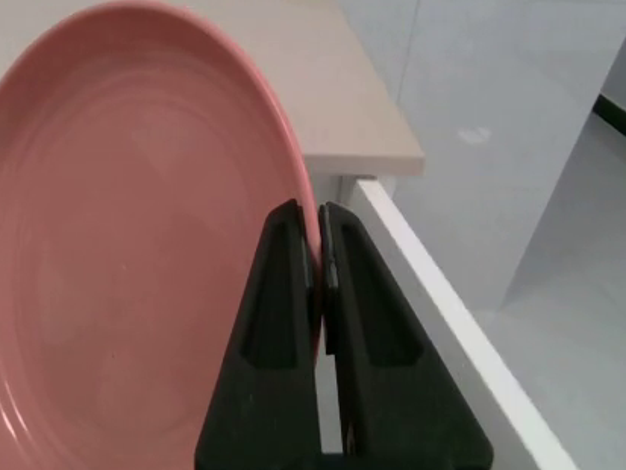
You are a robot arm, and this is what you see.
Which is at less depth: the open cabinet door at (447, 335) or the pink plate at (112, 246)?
The pink plate is in front.
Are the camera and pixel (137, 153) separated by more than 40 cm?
no
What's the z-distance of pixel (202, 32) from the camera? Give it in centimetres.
It's roughly 13.5 cm from the lens.
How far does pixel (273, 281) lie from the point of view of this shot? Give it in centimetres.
Its depth is about 10.0 cm.
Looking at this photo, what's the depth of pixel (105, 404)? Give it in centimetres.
Roughly 17.0 cm.
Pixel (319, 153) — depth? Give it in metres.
About 0.380 m from the camera.
